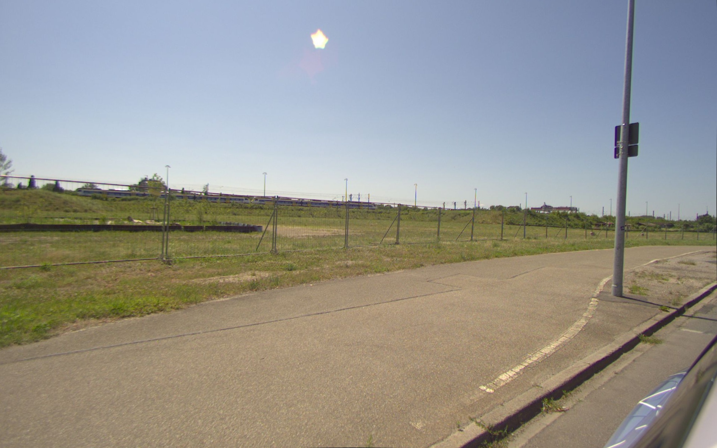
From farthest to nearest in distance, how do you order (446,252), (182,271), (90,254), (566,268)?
1. (446,252)
2. (566,268)
3. (90,254)
4. (182,271)

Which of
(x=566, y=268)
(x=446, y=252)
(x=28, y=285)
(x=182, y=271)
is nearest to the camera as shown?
(x=28, y=285)

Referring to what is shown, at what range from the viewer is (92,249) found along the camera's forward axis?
12395 mm

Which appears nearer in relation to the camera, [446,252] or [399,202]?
[446,252]

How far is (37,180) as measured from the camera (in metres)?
7.76

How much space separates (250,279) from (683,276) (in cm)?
1219

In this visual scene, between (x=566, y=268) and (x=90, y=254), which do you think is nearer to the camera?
(x=90, y=254)

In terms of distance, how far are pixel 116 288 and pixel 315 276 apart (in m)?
3.61

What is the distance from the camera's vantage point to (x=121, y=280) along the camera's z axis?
706 cm

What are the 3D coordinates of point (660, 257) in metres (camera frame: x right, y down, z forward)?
(14.30, 1.68, 17.26)

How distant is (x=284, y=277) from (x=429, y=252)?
6821 mm

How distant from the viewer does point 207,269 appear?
346 inches

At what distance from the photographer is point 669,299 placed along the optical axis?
290 inches

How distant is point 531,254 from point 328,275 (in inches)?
399

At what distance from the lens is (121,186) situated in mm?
9113

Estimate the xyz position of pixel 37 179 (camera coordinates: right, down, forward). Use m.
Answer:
(-6.68, -0.83, 7.82)

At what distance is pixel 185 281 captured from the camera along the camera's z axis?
7681 mm

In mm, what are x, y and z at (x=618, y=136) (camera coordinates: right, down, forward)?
(5515, -1675, 7711)

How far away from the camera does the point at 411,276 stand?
854 centimetres

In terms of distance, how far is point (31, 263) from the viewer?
888 centimetres

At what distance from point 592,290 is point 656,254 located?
14.5 metres

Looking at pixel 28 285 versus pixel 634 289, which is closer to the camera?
pixel 28 285

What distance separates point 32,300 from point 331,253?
8.74 meters
